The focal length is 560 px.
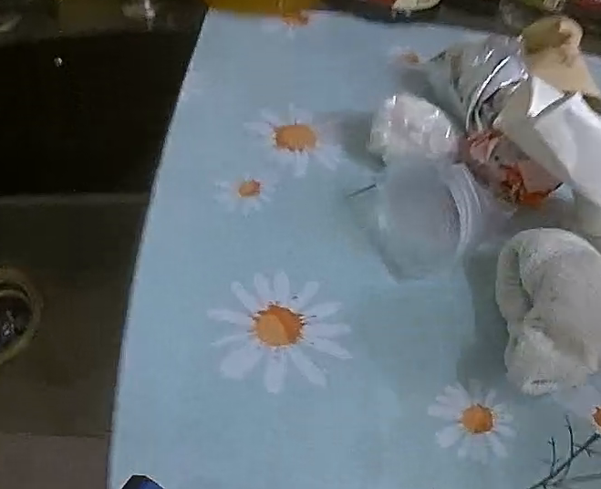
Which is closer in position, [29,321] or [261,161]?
[261,161]

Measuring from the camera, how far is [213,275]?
284 mm

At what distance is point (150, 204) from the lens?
311 mm

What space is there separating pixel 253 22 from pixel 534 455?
38.1 cm

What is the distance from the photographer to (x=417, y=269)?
0.962ft

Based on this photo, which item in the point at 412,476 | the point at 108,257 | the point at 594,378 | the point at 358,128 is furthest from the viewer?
the point at 108,257

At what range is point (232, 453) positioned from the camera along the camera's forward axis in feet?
0.748

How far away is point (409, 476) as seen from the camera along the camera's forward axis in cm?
22.4

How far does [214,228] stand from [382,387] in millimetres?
123

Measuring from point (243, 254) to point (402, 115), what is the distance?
0.120 m

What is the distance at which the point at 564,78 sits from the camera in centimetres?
36.4

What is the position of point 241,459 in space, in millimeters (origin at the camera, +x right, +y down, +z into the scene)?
(-27, 90, 226)

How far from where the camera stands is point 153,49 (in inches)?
17.32

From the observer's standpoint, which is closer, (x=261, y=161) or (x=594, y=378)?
(x=594, y=378)

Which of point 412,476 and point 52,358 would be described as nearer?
point 412,476

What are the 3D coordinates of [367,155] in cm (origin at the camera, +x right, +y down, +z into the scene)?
(4.0, -5.6, 34.6)

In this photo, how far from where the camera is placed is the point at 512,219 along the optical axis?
0.322m

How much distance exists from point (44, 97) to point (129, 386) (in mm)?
341

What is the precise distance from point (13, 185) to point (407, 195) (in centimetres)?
44.6

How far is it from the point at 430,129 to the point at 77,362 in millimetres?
353

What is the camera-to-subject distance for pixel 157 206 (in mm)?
309

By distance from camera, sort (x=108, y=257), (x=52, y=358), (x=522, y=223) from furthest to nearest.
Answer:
(x=108, y=257) → (x=52, y=358) → (x=522, y=223)

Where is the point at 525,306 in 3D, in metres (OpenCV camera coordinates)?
(0.108, 0.029, 0.255)
